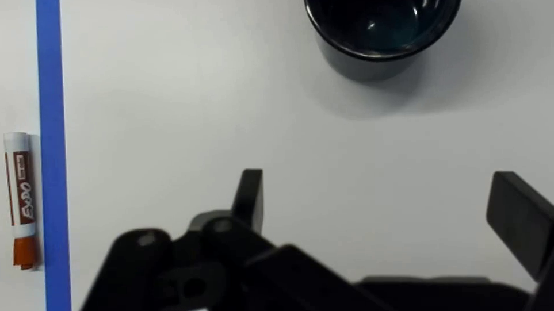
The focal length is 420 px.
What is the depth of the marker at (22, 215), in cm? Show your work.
Physical size ≈ 12.3 cm
Edge pixels: (16, 133), (27, 269)
Size in the image = √((27 - 16)² + (269 - 133)²) = 136 px
Depth = focal length × physical size / size in the image = 420 × 12.3 / 136 = 38.0 cm
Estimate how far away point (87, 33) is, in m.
0.391
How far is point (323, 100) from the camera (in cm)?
36.9
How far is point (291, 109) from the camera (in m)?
0.371
